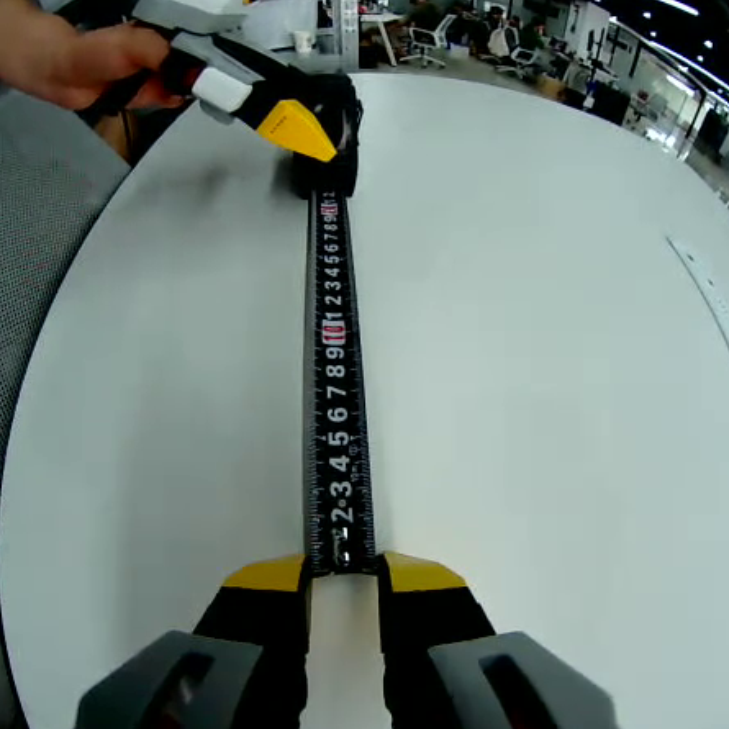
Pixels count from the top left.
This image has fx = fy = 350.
Width-wise, the tape measure located at (341, 529) comes in at 0.9in.
Along the camera's viewing axis, the tape measure located at (341, 529) is 4.6in out.
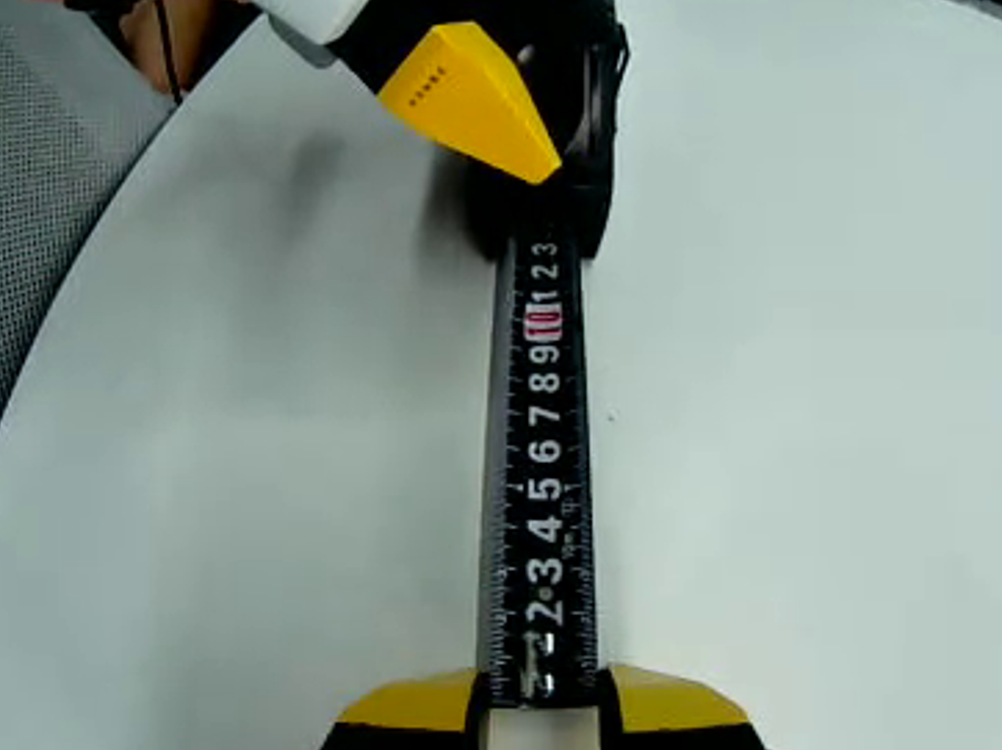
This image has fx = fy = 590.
Along the camera's viewing axis, the tape measure located at (538, 593) is 4.7in out.
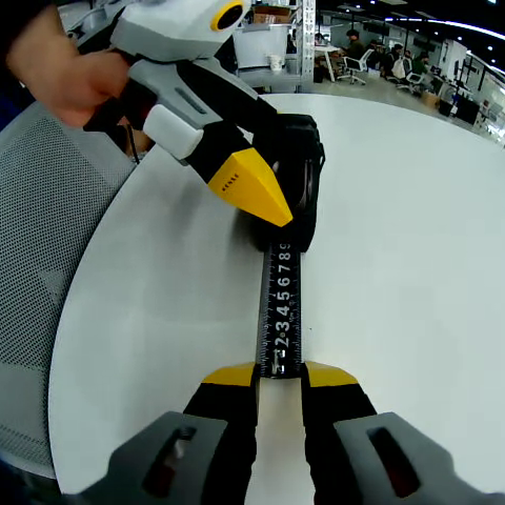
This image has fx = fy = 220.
Along the camera's viewing axis, the tape measure located at (280, 331) is 4.8in out.
